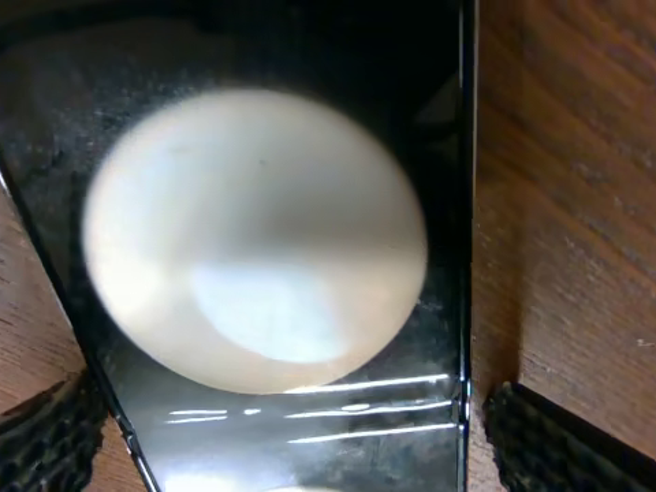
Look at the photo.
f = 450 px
Compute the norm of the vector from the surface at (388, 137) to the phone at (257, 260). (Unit: inches) Roughly is fine. Spell it out.
One inch

Range to the phone at (257, 260), in inches? Roughly is fine. Spell it out.
Three inches

How far into the scene is the surface at (178, 391), counting from the camera, in inches? Roughly is fine. Spell it out.
Three inches

